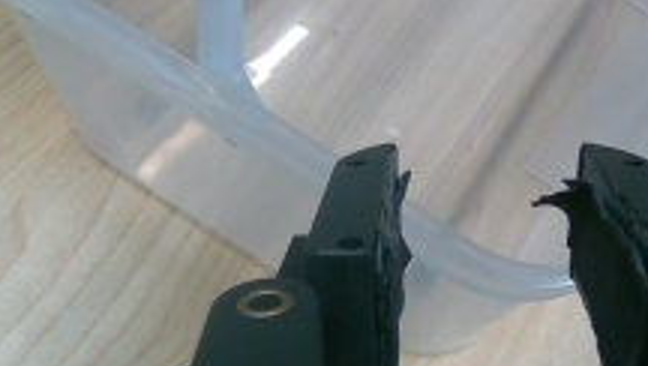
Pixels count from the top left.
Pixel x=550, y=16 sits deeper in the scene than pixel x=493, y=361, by 3 in.
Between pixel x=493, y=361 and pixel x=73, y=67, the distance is 6 in.
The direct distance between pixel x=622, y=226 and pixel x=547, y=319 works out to 6 in.
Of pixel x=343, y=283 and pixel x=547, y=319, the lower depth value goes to pixel x=343, y=283.
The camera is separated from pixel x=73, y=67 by 8 in.
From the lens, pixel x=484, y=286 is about 5 in away.
